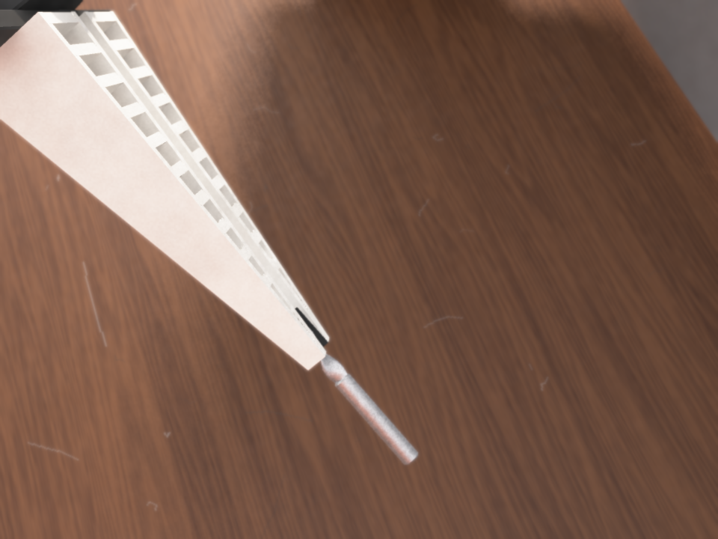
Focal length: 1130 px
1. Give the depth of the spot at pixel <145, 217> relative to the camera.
The camera is 299 mm from the spot at pixel <145, 217>.
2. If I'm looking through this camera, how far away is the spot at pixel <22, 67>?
281 mm, roughly.
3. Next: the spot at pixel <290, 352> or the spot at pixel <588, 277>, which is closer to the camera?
The spot at pixel <290, 352> is nearer.
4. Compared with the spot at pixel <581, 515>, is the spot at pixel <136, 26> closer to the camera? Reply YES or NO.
NO
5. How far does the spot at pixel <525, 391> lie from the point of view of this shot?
It's about 530 mm away.
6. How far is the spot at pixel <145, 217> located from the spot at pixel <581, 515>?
Estimated: 278 mm.
